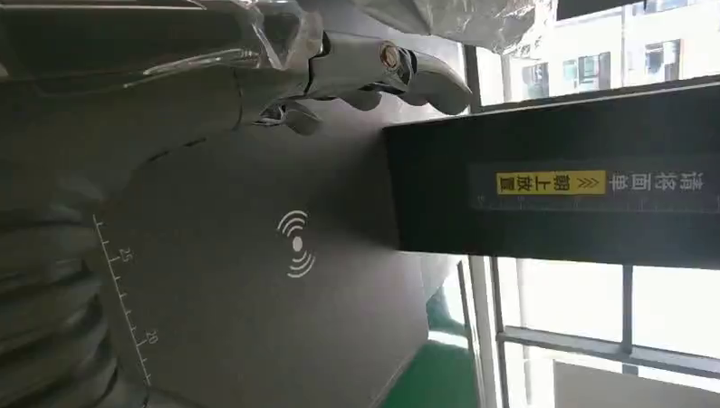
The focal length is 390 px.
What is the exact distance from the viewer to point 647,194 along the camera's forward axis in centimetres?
31.9

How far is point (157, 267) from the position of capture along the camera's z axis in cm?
21.8

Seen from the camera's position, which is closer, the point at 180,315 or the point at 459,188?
the point at 180,315

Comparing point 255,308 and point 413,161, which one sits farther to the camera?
point 413,161

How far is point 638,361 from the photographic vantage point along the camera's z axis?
8.539 feet

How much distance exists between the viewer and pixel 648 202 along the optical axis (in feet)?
1.049

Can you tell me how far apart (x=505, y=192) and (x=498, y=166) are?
27 millimetres

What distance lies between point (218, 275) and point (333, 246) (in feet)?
0.443

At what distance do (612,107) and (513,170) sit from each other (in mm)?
98

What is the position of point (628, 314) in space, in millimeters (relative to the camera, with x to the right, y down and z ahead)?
(1871, 770, 2619)

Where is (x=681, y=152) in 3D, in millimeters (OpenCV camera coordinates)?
(259, -41, 299)

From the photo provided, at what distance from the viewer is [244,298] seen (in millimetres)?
275

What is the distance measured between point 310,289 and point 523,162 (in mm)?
232

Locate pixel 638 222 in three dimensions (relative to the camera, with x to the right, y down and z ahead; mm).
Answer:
(244, 16, 328)

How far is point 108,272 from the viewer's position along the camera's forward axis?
196 millimetres

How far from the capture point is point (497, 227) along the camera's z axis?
396 mm

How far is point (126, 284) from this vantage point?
8.00 inches

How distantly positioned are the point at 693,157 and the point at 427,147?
0.752 ft

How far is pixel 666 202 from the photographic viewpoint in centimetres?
31.4

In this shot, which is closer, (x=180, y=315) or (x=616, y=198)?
(x=180, y=315)
